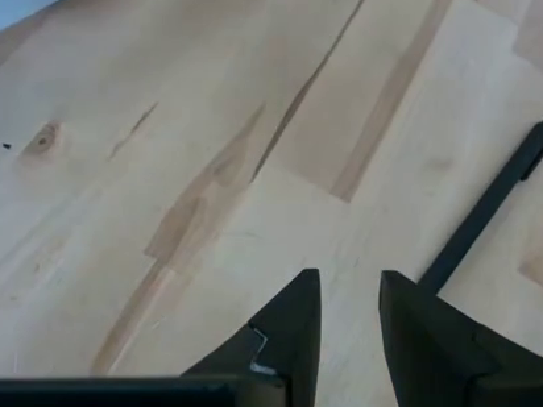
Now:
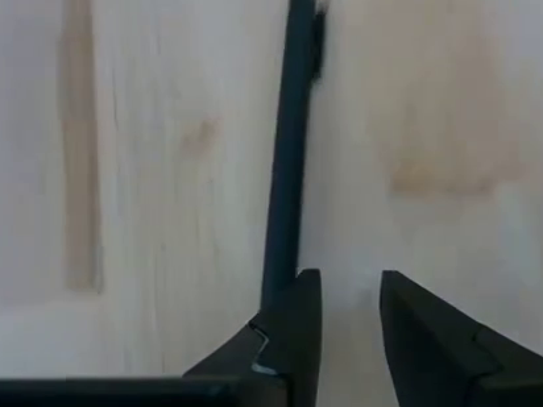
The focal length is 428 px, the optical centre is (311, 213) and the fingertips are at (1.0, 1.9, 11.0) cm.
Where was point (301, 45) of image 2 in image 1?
[523, 160]
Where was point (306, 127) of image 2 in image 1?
[501, 202]
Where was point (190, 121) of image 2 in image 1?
[440, 153]
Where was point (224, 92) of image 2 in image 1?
[468, 150]
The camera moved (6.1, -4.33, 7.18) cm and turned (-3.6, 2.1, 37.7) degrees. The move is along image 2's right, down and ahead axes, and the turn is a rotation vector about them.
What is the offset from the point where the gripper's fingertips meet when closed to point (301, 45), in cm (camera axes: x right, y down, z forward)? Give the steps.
Same point in image 1: (523, 160)
Lens distortion: small
Without the rotation = (523, 160) rotated by (3.6, -2.1, -37.7) degrees = (424, 21)
Shift in x = 424 - 301 = 123 px
Pixels from centre = 424 - 311 = 113 px
Depth = (focal length * move right - pixels from centre * move ahead) / shift = (428 * 6.1 - 113 * 7.18) / 123 = (2610.8 - 811.34) / 123 = 1799.46 / 123 = 14.6 cm
Right of the camera = (x - centre x) * depth / focal length = (301 - 311) * 14.6 / 428 = -0.3 cm
Down from the camera = (y - centre y) * depth / focal length = (45 - 213) * 14.6 / 428 = -5.7 cm
Offset = (right, down, depth) - fingertips = (-0.3, -5.7, 14.6) - (1.0, 1.9, 11.0) = (-1.3, -7.6, 3.6) cm
Would the fingertips close on that exact spot? no
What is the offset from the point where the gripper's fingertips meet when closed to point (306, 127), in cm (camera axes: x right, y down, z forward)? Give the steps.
Same point in image 1: (501, 202)
Lens distortion: small
Without the rotation = (501, 202) rotated by (3.6, -2.1, -37.7) degrees = (431, 68)
Shift in x = 431 - 306 = 125 px
Pixels from centre = 431 - 311 = 120 px
Depth = (focal length * move right - pixels from centre * move ahead) / shift = (428 * 6.1 - 120 * 7.18) / 125 = (2610.8 - 861.6) / 125 = 1749.2 / 125 = 14.0 cm
Right of the camera = (x - centre x) * depth / focal length = (306 - 311) * 14.0 / 428 = -0.2 cm
Down from the camera = (y - centre y) * depth / focal length = (127 - 213) * 14.0 / 428 = -2.8 cm
Offset = (right, down, depth) - fingertips = (-0.2, -2.8, 14.0) - (1.0, 1.9, 11.0) = (-1.2, -4.7, 3.0) cm
Would the fingertips close on that exact spot? no
